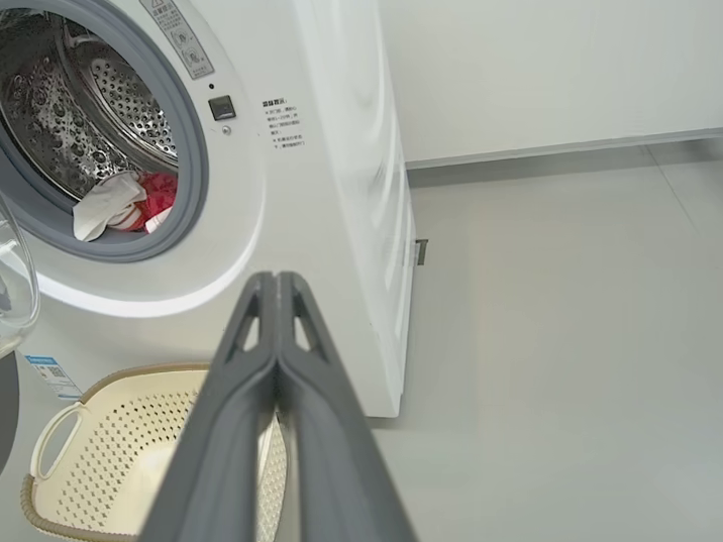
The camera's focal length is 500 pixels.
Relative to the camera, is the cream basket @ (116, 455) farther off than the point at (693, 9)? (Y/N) N
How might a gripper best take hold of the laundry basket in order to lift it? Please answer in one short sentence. It should grip the basket firmly by its looped handle or rim and keep it level while lifting.
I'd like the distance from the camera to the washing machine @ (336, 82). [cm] around 42.3 cm
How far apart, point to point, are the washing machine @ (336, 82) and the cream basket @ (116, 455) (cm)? around 54.1 cm
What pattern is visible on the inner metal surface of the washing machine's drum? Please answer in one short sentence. The metal drum is covered with many small round perforations.
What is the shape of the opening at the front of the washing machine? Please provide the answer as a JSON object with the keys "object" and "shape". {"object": "washing machine opening", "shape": "round"}
